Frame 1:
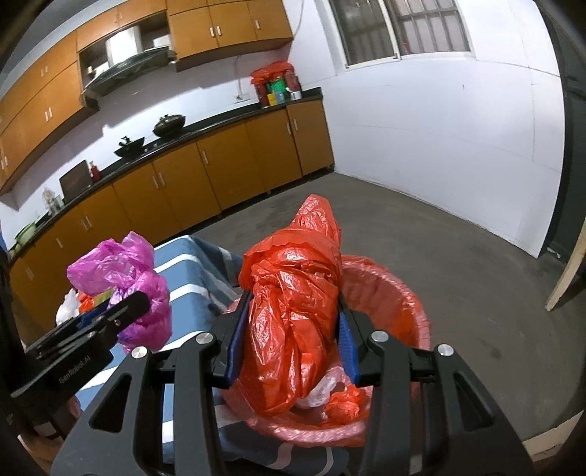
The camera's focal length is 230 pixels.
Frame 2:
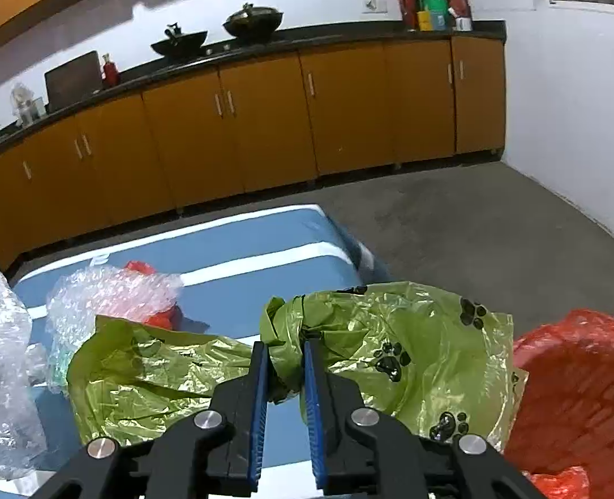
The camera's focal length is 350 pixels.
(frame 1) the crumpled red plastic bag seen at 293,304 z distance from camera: 0.097 m
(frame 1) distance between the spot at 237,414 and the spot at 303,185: 1.967 m
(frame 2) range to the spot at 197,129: 1.506 m
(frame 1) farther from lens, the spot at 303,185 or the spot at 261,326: the spot at 303,185
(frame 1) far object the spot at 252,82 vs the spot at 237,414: the spot at 252,82
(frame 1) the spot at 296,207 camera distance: 1.680 m
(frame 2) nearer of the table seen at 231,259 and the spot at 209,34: the table seen at 231,259
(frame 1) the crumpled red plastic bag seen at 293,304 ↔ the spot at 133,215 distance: 1.845 m
